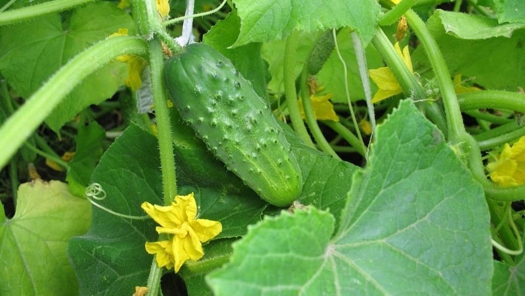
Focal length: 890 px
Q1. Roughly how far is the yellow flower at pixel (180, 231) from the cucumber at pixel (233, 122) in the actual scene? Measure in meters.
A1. ~0.068 meters

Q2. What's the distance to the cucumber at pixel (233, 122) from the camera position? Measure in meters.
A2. The camera is 0.497 meters from the cucumber at pixel (233, 122).

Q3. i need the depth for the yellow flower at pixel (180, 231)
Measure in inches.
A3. Roughly 19.1 inches from the viewpoint.

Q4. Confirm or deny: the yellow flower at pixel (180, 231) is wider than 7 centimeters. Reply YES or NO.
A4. NO

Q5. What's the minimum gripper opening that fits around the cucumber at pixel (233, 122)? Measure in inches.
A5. It's about 1.6 inches across.

